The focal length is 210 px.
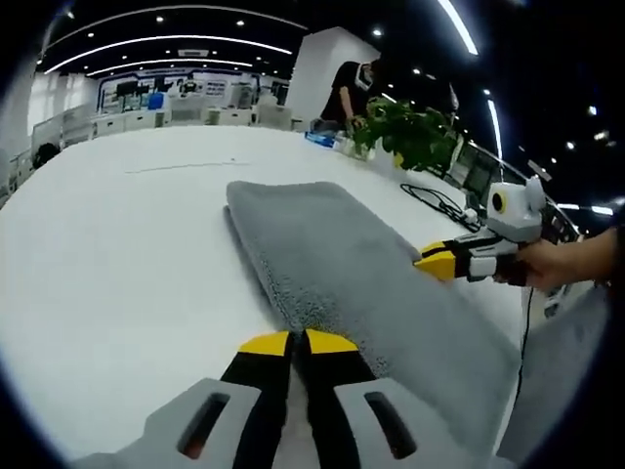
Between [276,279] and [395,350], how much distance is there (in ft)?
0.310

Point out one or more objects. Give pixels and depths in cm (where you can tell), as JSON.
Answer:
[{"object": "grey towel", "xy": [332, 264], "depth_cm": 16.6}, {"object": "white counter", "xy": [117, 254]}]

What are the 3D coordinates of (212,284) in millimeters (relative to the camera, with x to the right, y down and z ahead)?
(-71, 35, 143)

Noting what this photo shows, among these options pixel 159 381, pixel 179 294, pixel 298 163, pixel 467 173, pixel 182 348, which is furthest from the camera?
pixel 467 173

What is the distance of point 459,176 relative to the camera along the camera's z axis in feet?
14.446

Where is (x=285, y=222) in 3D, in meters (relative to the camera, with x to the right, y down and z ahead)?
(-0.019, -0.015, 0.196)

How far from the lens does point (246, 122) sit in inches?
89.84

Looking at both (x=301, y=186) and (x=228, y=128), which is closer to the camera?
(x=301, y=186)

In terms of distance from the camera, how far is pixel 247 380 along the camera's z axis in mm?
61

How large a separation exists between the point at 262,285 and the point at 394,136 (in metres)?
0.618

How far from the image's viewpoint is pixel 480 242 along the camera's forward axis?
19.8 centimetres

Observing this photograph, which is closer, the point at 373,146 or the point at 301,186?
the point at 301,186

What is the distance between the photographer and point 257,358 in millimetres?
77

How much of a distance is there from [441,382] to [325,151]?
0.740m

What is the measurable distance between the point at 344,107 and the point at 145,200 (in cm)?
159.5

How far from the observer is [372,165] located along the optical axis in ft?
2.416

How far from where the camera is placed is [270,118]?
2.432 m

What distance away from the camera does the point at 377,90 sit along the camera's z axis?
1.391m
